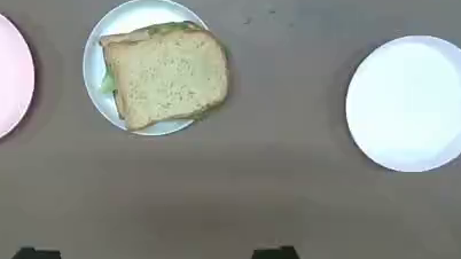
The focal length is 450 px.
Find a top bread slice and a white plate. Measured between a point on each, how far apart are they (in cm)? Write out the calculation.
Top bread slice: pixel (169, 71), depth ≈ 55.5 cm
White plate: pixel (416, 92), depth ≈ 60.0 cm
Offset across the image ≈ 33.6 cm
Depth offset = 60.0 - 55.5 = 4.5 cm
Straight-line distance = √(offset across the image² + depth offset²) = √(33.6² + 4.5²) = 33.9 cm
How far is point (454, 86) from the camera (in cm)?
59.7
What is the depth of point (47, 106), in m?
0.630
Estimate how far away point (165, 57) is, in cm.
55.3
